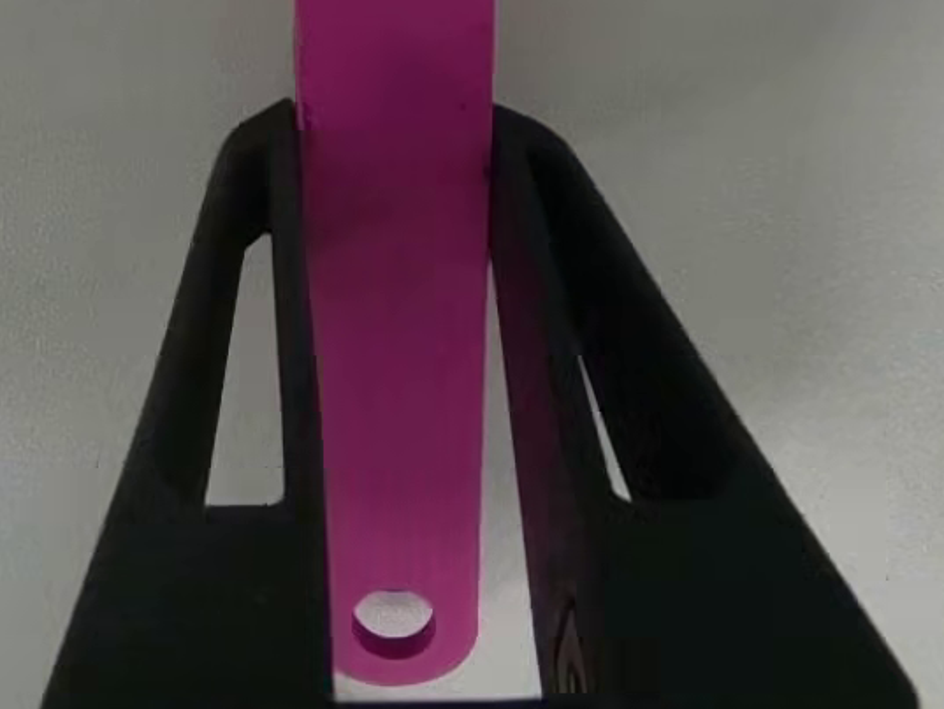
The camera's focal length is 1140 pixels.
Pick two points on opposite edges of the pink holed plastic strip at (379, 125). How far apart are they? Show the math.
Physical size ≈ 1.9 cm
Edges: (301, 125), (491, 125)
Size in the image = 491 − 301 = 190 px
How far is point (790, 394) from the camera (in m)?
0.137
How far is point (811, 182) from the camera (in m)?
0.130
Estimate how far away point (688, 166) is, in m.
0.130
